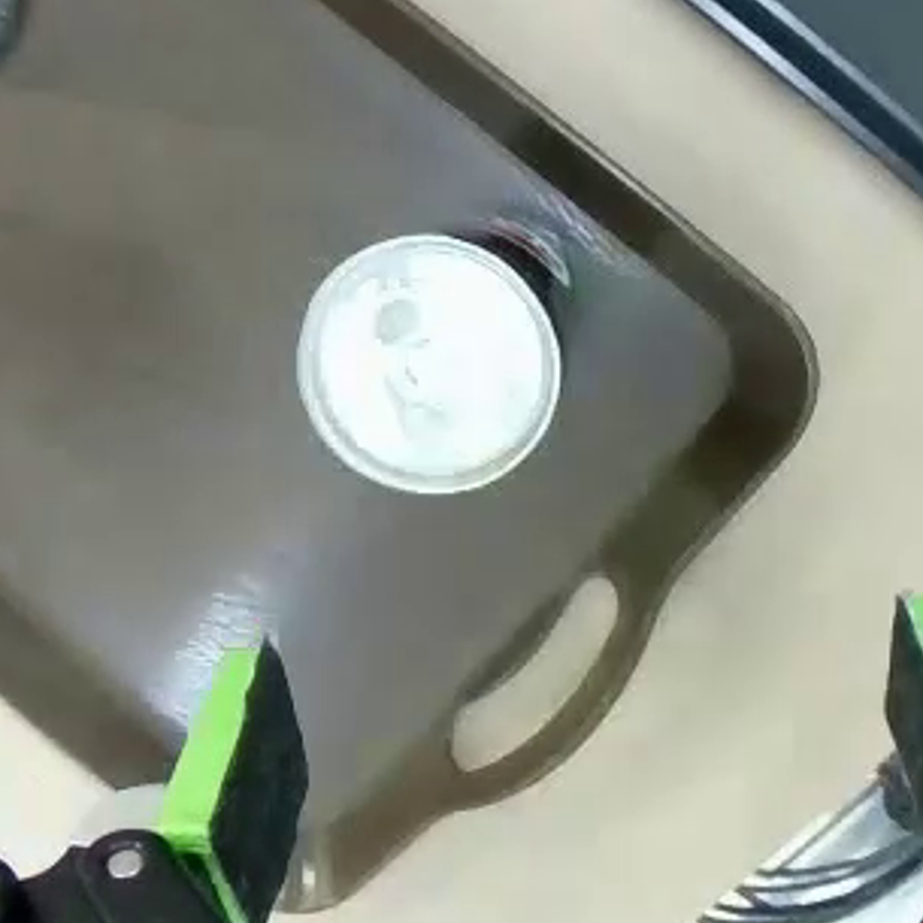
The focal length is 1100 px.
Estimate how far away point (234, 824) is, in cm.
12.0
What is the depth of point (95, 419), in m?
0.361
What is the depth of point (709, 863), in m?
0.364
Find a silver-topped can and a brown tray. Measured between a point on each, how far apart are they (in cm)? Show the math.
Silver-topped can: pixel (431, 355), depth ~ 21.5 cm
Brown tray: pixel (55, 437), depth ~ 36.6 cm
Gap in the image plane ~ 14.8 cm
Depth gap = 36.6 - 21.5 = 15.1 cm
Distance = sqrt(gap in the image plane**2 + depth gap**2) = sqrt(14.8**2 + 15.1**2) = 21.1 cm
